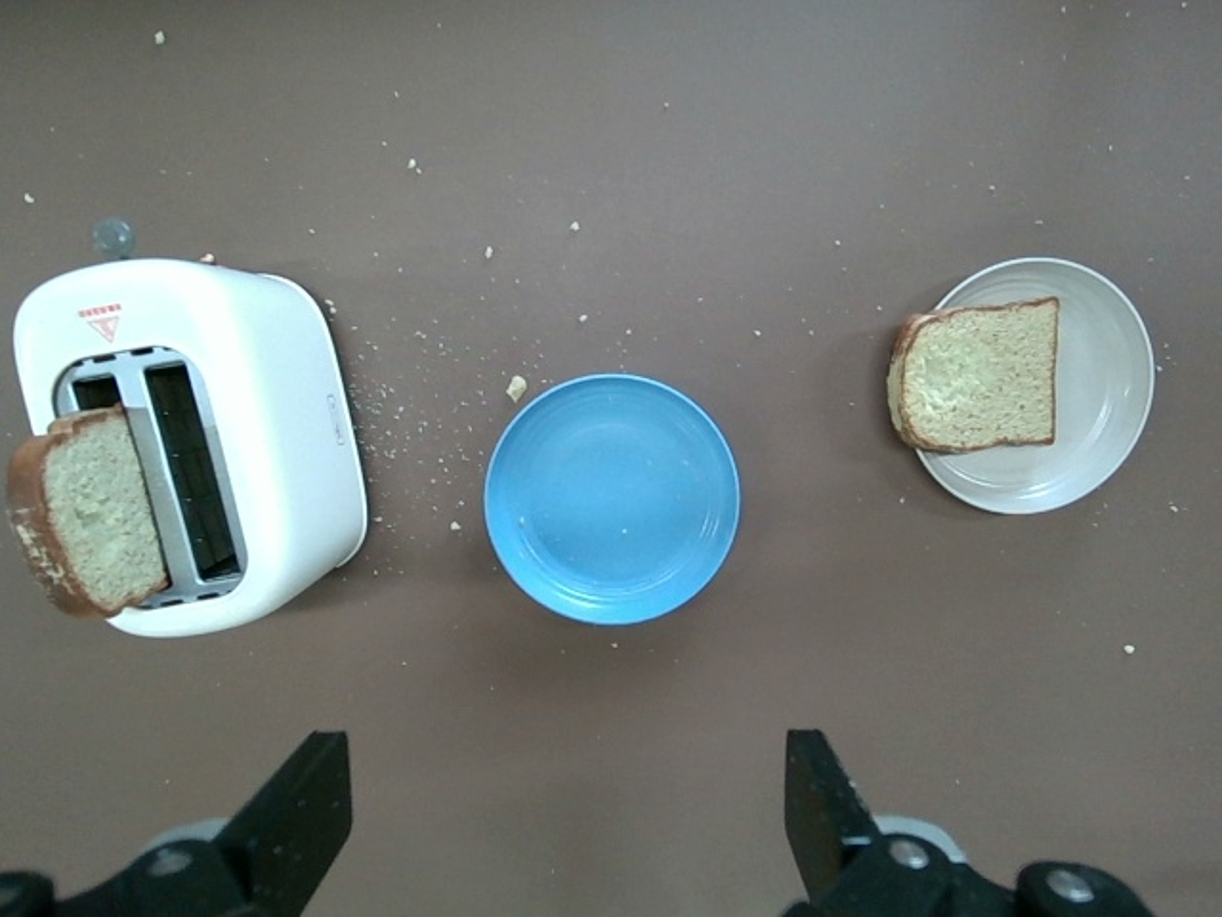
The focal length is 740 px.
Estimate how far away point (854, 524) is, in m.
0.608
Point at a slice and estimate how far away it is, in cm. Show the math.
Pixel: (974, 371)
Edges: (973, 306), (973, 449)
Size in the image = 449 - 306 = 143 px
Physical size: about 10.7 cm
Distance from the camera = focal length * physical size / size in the image = 740 * 10.7 / 143 = 55.4 cm
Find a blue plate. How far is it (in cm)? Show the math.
Pixel: (613, 478)
Edges: (485, 499), (737, 499)
Size in the image = 737 - 485 = 252 px
Physical size: about 19.7 cm
Distance from the camera = focal length * physical size / size in the image = 740 * 19.7 / 252 = 57.8 cm
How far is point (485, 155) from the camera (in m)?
0.556
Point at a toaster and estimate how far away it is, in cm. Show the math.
Pixel: (218, 362)
Edges: (150, 259), (241, 624)
Size in the image = sqrt((241 - 150)^2 + (624 - 259)^2) = 376 px
Physical size: about 21.6 cm
Distance from the camera = focal length * physical size / size in the image = 740 * 21.6 / 376 = 42.5 cm
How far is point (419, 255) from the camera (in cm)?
56.6
